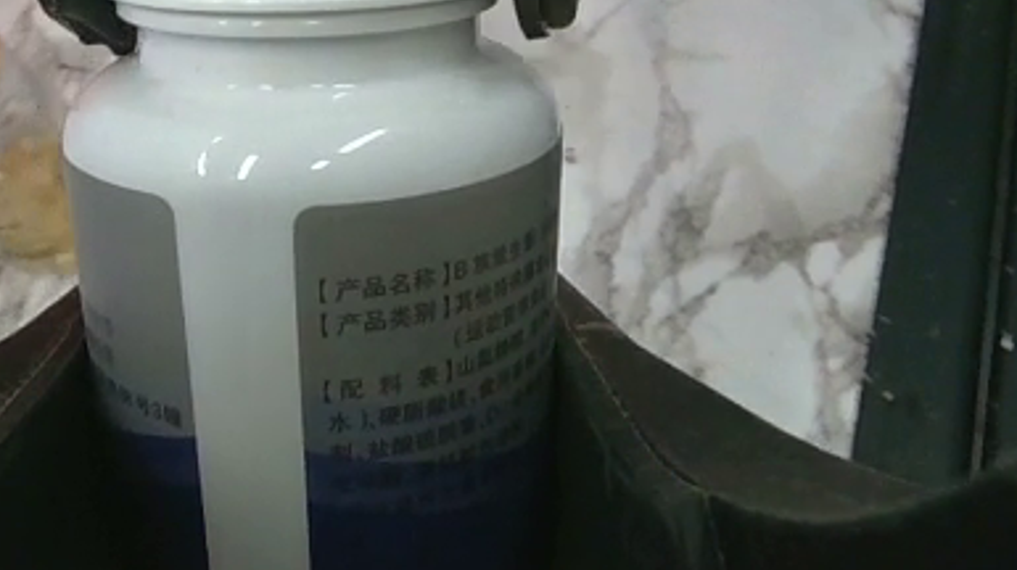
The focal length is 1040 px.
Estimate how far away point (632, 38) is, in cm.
39.8
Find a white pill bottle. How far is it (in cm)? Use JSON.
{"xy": [313, 172], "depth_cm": 8.4}
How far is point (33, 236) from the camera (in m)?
0.35
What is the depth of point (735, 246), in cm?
34.4
